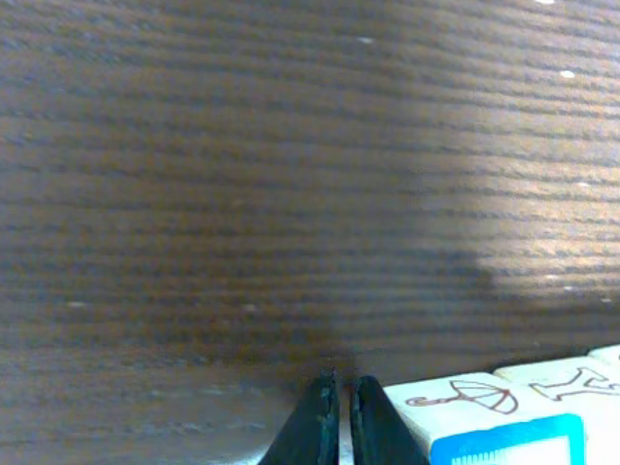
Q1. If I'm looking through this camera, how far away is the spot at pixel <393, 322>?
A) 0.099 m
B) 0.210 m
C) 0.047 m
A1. A

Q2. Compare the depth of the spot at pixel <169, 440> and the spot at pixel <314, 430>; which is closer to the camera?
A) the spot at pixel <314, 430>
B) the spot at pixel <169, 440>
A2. A

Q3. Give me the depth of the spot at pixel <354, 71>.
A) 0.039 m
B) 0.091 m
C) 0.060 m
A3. B

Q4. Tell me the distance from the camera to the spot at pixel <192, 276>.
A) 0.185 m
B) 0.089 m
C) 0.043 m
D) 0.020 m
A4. B

